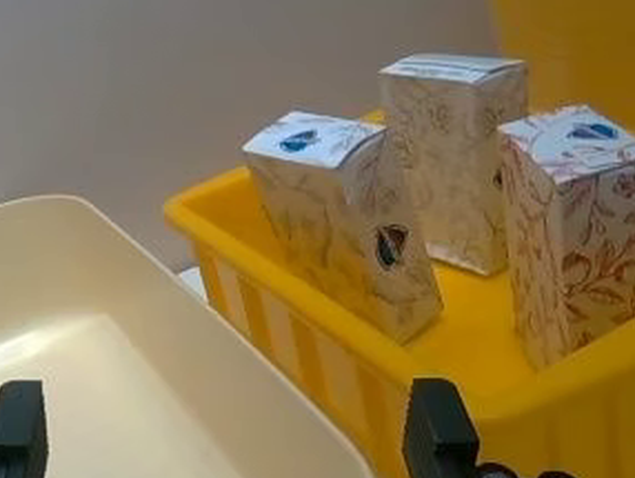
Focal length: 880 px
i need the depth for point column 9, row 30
around 43.1 cm
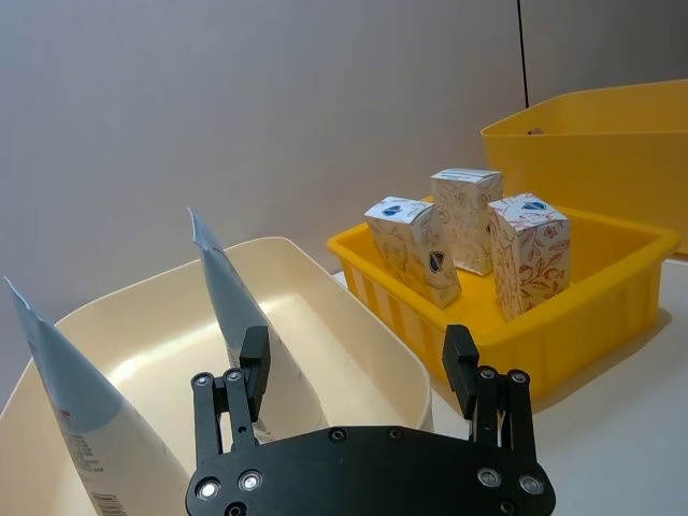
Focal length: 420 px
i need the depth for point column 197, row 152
around 42.6 cm
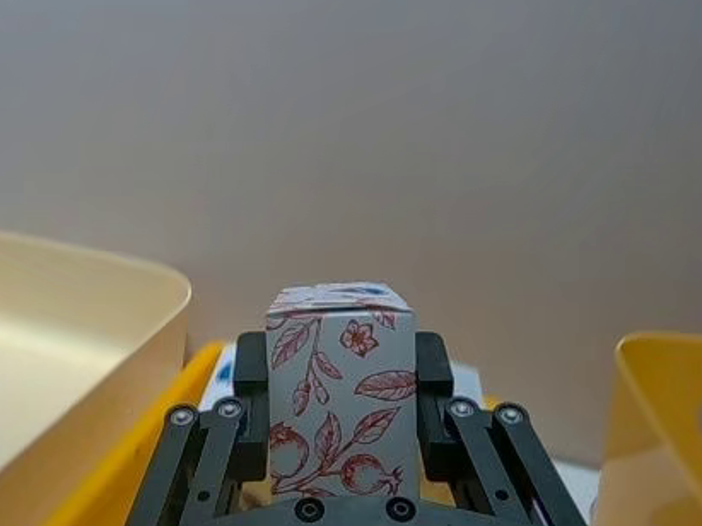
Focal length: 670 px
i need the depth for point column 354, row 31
around 38.2 cm
